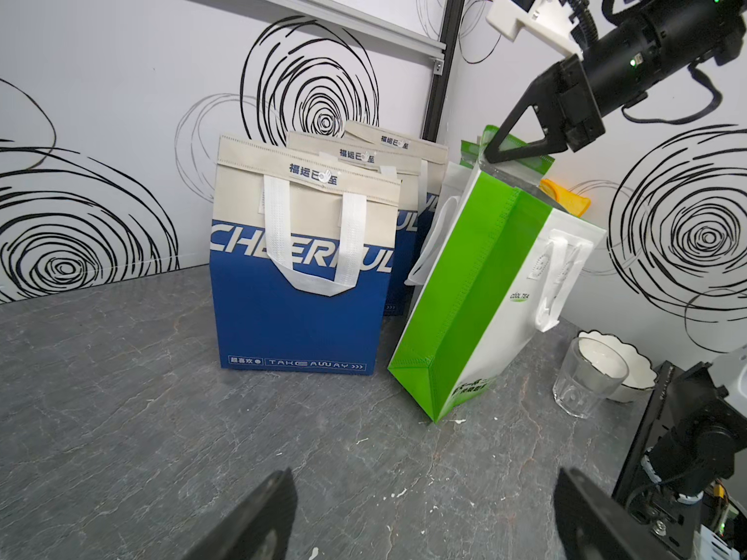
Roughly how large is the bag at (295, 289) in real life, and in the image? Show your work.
Actual span ≈ 25.4 cm
Endpoints: (287, 369), (310, 155)
Span in pixels = √((310 − 287)² + (369 − 155)²) = 215 px
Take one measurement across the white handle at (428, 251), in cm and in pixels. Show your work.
Actual span ≈ 12.1 cm
Endpoints: (413, 285), (455, 197)
Span in pixels = √((455 − 413)² + (285 − 197)²) = 98 px
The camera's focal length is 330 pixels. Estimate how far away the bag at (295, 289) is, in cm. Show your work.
Depth = focal length × actual span / span in pixels = 330 × 25.4 / 215 = 39.0 cm
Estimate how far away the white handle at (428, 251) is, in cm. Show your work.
Depth = focal length × actual span / span in pixels = 330 × 12.1 / 98 = 40.7 cm
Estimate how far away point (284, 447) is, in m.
0.368
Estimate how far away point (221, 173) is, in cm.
34.2
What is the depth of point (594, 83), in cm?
28.7
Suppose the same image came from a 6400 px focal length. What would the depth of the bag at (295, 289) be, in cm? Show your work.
Depth = focal length × actual span / span in pixels = 6400 × 25.4 / 215 = 756.1 cm
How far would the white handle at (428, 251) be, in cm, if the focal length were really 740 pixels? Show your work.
Depth = focal length × actual span / span in pixels = 740 × 12.1 / 98 = 91.4 cm
